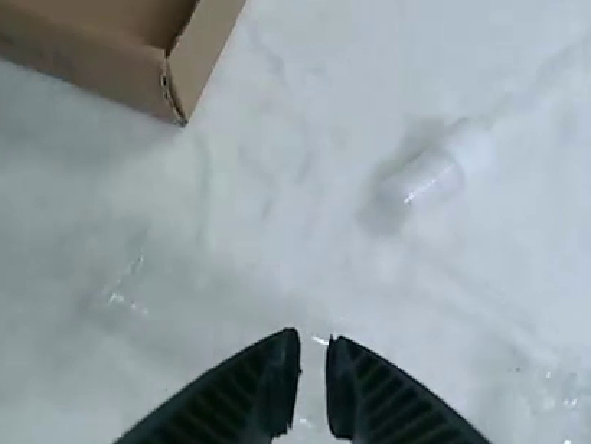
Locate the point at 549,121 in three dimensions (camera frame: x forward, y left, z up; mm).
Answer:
(263, -105, 41)

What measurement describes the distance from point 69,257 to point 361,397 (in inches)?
6.34

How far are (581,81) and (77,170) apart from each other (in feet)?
0.673

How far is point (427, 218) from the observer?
0.823 ft

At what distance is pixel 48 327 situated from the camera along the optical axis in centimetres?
23.7

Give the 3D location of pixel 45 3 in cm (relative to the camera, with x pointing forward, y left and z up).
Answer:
(26.2, 9.5, 8.3)

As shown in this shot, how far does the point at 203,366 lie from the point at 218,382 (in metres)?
0.129

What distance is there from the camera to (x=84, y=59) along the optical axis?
23.3cm

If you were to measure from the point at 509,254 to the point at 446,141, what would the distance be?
51mm

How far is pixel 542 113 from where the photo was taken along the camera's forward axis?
0.866 feet

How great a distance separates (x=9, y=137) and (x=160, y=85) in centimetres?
6.4

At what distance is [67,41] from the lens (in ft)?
0.744

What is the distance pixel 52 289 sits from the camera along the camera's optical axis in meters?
0.240

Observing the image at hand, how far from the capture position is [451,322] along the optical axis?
0.242 metres

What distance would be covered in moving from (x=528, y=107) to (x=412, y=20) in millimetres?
60

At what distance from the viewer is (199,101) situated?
257 millimetres

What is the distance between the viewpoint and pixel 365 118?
259mm

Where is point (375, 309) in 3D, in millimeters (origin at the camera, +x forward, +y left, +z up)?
(242, -30, -33)
